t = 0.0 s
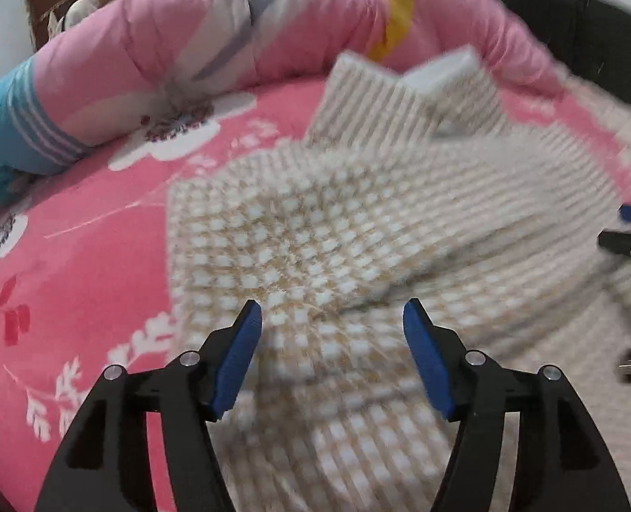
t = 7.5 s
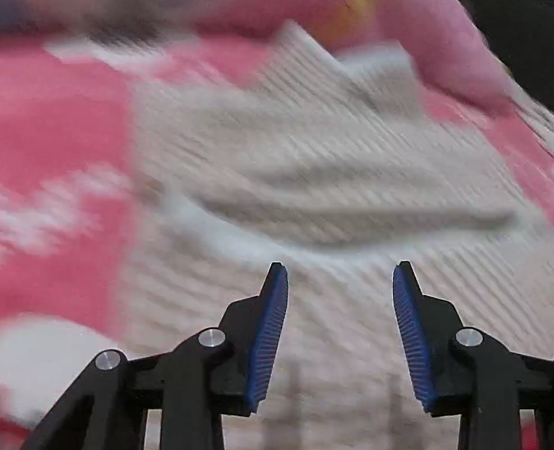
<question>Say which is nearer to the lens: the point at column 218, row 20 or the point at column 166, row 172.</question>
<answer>point at column 166, row 172</answer>
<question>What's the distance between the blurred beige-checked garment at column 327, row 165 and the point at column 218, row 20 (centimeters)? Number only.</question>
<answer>42.1</answer>
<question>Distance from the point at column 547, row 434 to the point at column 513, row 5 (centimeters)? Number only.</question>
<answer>141.7</answer>
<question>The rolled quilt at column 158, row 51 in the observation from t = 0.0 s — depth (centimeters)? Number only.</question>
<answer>28.0</answer>
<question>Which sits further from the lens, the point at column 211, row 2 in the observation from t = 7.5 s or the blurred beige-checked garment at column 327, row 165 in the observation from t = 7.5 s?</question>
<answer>point at column 211, row 2 in the observation from t = 7.5 s</answer>
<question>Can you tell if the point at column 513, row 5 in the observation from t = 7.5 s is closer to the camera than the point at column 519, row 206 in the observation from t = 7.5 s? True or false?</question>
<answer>False</answer>
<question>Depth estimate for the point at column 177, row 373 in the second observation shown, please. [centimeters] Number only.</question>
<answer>7.1</answer>
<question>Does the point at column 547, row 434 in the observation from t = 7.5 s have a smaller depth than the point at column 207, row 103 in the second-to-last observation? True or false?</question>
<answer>True</answer>
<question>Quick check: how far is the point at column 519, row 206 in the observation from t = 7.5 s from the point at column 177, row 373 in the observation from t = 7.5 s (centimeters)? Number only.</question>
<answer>39.3</answer>
